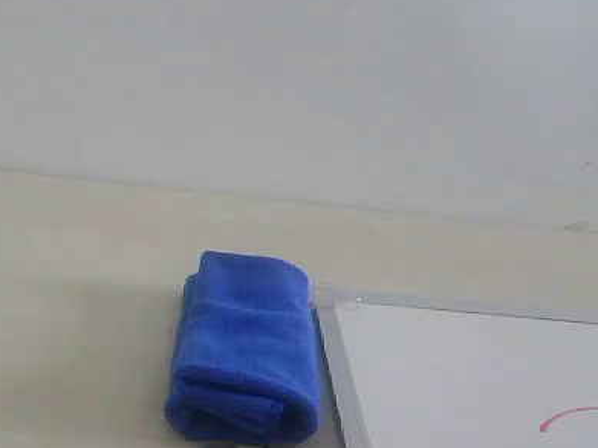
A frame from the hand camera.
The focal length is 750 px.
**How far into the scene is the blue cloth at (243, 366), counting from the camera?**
15.5 inches.

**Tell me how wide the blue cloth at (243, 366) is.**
3.3 inches.

